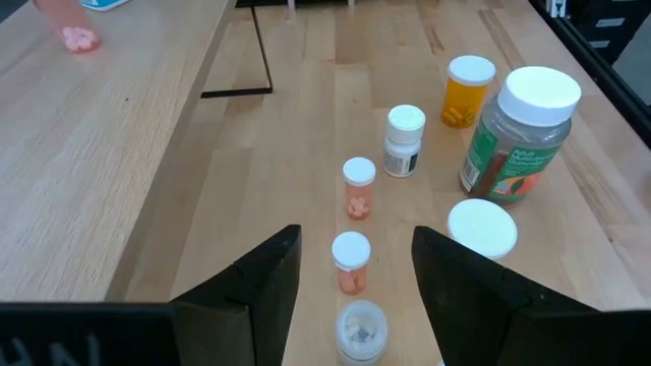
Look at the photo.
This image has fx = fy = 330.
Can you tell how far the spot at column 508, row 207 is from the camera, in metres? ~0.314 m
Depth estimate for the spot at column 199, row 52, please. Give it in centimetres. ~24.5 cm
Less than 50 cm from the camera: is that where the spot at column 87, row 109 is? yes
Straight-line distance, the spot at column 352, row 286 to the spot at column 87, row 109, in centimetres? ~21.9 cm
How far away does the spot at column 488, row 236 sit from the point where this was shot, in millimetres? ~227 mm
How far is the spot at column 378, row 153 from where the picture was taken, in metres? ~0.375 m
